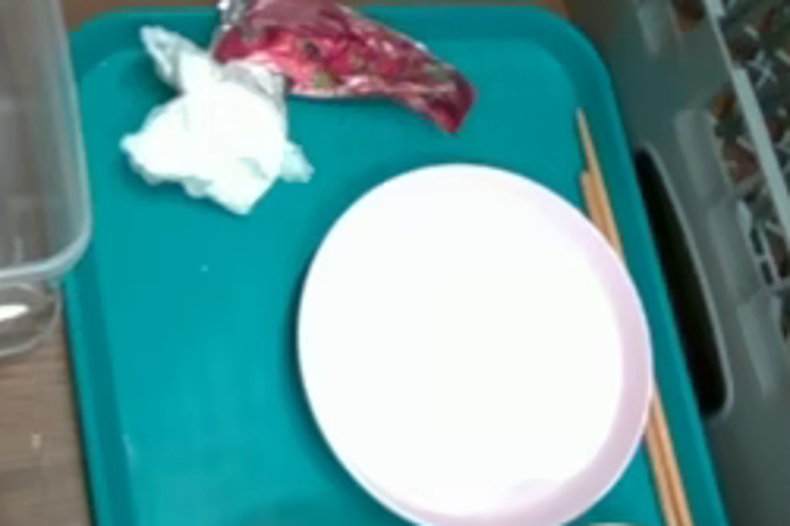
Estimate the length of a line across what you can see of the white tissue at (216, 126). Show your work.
Physical size ≈ 6.6 cm
Edges: (191, 192), (241, 63)
Apparent size = √((241 - 191)² + (192 - 63)²) = 138 px
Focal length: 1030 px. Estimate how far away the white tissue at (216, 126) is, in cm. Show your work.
Depth = focal length × physical size / apparent size = 1030 × 6.6 / 138 = 49.3 cm
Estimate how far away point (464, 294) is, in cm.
52.3
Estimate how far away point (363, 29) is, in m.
0.511
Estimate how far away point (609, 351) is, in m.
0.543
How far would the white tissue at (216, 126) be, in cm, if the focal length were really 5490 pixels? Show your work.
Depth = focal length × physical size / apparent size = 5490 × 6.6 / 138 = 262.6 cm
